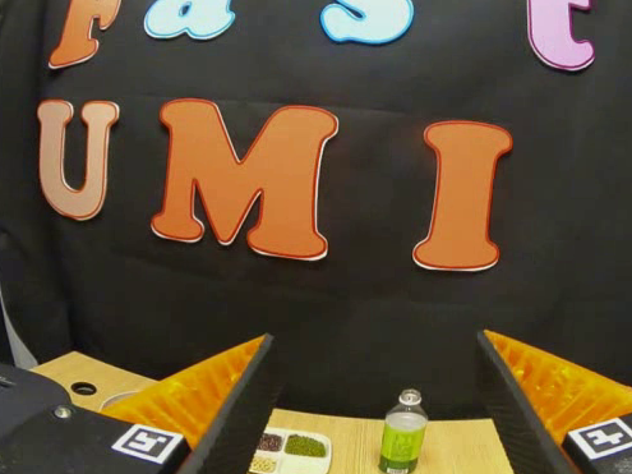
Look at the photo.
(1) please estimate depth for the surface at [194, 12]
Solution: 71.9 centimeters
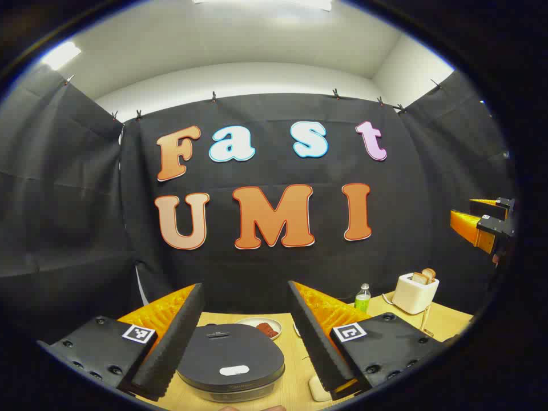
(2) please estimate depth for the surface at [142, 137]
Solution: 84.8 centimeters
